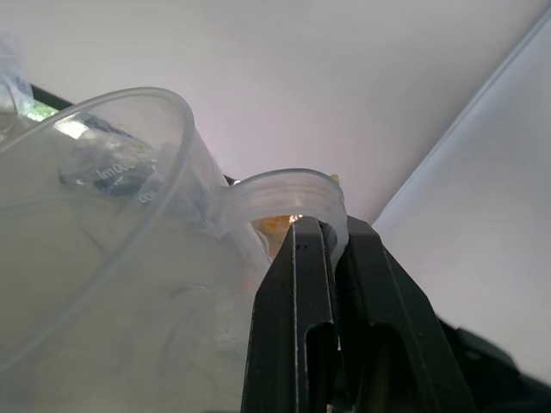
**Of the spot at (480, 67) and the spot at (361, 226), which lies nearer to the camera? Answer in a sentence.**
The spot at (361, 226) is the nearer one.

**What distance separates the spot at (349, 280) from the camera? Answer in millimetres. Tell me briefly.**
Somewhere near 69 mm.

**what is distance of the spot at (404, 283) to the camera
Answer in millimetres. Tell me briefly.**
Approximately 67 mm.

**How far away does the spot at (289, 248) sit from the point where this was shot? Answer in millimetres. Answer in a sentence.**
It's 74 mm away.

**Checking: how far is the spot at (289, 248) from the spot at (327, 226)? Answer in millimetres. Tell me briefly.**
Straight line: 12 mm.

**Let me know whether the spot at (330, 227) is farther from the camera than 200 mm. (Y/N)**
N

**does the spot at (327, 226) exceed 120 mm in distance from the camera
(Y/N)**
N

